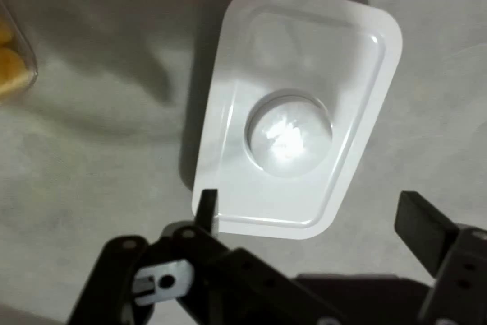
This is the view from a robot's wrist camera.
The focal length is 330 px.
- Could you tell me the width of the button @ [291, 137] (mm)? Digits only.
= 51
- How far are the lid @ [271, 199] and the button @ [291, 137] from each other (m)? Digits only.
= 0.052
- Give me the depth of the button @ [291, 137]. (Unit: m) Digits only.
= 0.201
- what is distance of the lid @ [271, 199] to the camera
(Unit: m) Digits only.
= 0.232
